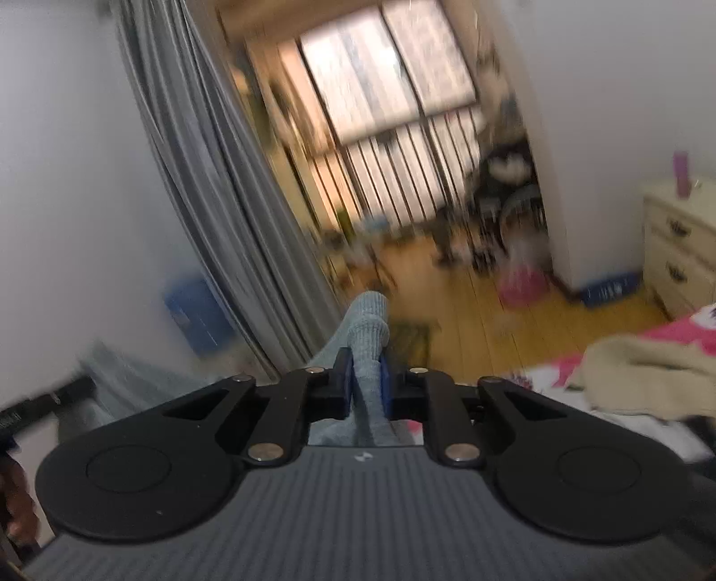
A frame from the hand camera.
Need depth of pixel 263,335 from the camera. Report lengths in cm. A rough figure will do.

168 cm

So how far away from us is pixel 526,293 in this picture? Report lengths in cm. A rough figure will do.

152 cm

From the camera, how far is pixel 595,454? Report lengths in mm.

50 mm

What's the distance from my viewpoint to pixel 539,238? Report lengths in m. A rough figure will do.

1.55 m

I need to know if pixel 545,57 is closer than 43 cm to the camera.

nope

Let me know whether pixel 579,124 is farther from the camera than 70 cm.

yep

